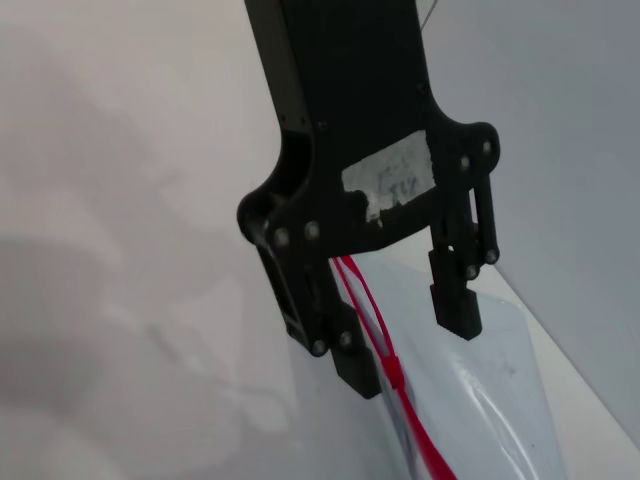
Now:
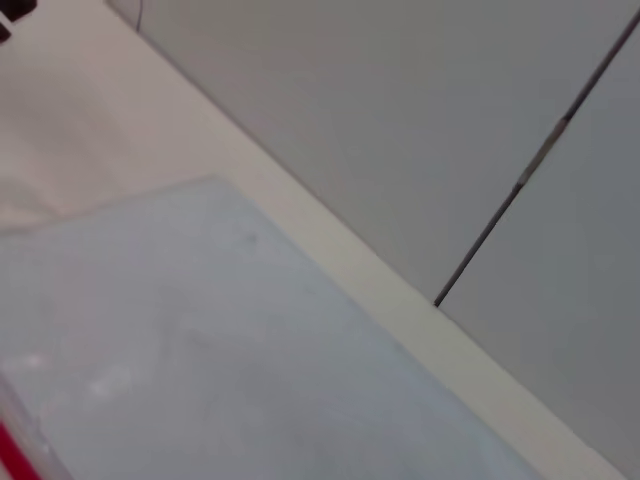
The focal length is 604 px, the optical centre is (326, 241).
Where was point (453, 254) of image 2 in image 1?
out of view
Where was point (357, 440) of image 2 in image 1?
out of view
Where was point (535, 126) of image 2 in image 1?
out of view
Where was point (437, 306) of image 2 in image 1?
out of view
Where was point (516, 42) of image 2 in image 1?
out of view
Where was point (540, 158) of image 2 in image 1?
out of view
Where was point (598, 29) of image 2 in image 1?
out of view
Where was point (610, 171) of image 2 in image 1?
out of view
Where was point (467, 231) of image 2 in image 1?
out of view
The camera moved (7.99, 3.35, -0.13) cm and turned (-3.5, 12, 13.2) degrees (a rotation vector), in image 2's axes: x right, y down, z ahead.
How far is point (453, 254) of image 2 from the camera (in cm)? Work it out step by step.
Same point in image 1: out of view, so can't triangulate
Estimated depth ≈ 43.6 cm
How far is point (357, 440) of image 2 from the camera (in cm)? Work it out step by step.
Same point in image 1: out of view, so can't triangulate
Estimated depth ≈ 34.2 cm
